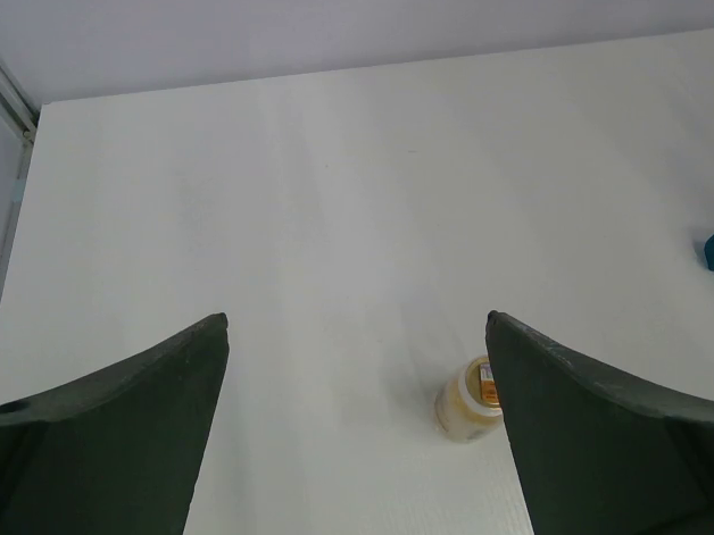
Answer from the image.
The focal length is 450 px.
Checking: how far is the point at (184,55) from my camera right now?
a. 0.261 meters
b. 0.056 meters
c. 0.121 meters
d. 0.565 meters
d. 0.565 meters

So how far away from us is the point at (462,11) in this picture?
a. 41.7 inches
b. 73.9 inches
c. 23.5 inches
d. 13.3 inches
c. 23.5 inches

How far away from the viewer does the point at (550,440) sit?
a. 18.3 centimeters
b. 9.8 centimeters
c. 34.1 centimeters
b. 9.8 centimeters

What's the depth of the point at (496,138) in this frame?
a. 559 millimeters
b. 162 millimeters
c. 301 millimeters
a. 559 millimeters

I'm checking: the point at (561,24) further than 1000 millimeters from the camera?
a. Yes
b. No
b. No

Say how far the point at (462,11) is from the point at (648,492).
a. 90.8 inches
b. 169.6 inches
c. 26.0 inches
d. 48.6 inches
c. 26.0 inches

